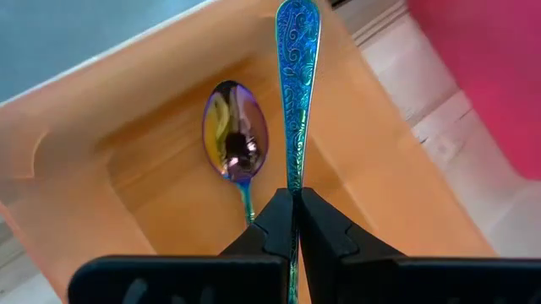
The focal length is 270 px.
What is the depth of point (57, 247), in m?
0.135
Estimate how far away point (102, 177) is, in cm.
14.0
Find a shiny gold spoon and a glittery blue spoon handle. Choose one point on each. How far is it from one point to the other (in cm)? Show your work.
Shiny gold spoon: at (235, 134), depth ≈ 14.5 cm
Glittery blue spoon handle: at (297, 15), depth ≈ 8.6 cm
Gap in the image plane ≈ 4.4 cm
Depth gap = 14.5 − 8.6 = 5.9 cm
Straight-line distance = √(gap in the image plane² + depth gap²) = √(4.4² + 5.9²) = 7.4 cm
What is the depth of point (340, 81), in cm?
17.6
